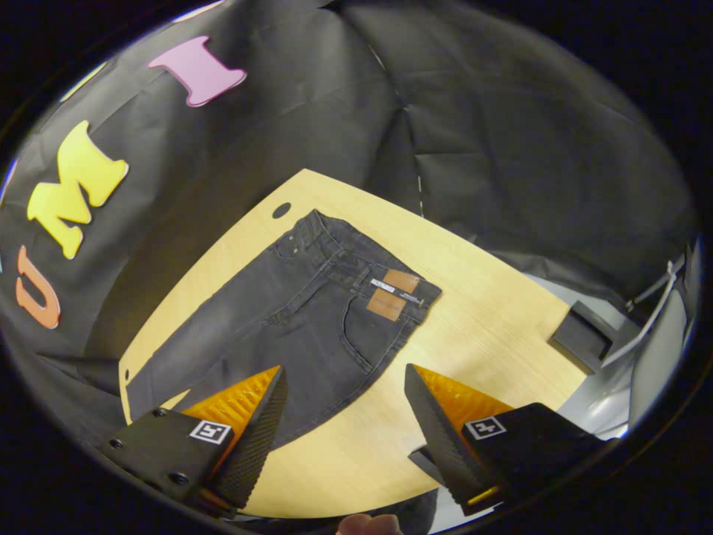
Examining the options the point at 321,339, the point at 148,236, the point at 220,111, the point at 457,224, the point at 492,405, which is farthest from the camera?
the point at 457,224

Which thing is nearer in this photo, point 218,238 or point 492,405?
point 492,405

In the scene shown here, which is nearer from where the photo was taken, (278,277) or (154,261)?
(278,277)

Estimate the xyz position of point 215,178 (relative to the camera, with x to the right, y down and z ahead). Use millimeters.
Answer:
(-372, -274, 516)

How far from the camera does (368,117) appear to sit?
2.177ft

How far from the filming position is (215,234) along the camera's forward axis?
0.601 metres

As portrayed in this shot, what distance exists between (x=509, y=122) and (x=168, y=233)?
3.492 ft

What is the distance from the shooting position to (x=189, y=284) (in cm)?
53.7

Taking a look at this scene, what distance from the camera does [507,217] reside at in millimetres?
723

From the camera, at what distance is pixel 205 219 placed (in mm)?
558

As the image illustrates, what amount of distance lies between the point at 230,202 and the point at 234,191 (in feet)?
0.125

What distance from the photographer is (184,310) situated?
0.479 m

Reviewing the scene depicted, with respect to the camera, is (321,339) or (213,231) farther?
(213,231)

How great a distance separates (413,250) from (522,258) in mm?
702

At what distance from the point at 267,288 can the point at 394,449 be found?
1.120 ft

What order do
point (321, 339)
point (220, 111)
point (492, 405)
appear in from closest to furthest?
point (492, 405), point (321, 339), point (220, 111)

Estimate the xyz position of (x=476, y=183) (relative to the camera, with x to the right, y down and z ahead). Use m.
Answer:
(0.430, -0.337, 0.724)

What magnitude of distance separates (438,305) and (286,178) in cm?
59.9

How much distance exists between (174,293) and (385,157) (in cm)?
88.8

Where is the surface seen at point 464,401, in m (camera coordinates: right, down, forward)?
(0.049, 0.067, 0.082)

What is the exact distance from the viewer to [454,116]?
0.576 meters

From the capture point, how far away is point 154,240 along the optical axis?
1.582 ft

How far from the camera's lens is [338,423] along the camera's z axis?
0.733 ft
